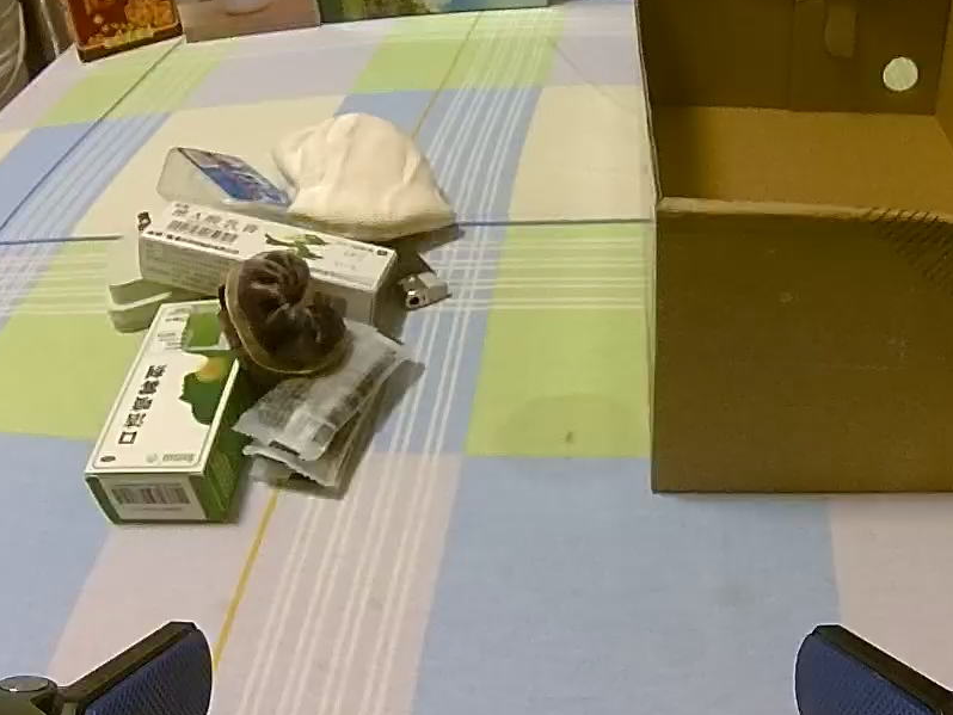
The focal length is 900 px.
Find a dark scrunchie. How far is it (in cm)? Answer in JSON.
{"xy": [281, 315], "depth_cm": 36.6}
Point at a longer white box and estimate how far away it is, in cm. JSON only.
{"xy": [202, 239], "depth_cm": 42.0}
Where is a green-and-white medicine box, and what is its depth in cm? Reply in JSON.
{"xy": [173, 429], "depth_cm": 35.4}
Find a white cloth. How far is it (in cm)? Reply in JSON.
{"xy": [364, 178], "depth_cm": 47.4}
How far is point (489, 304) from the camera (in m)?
0.445
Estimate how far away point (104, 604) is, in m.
0.330
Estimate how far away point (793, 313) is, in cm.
27.8
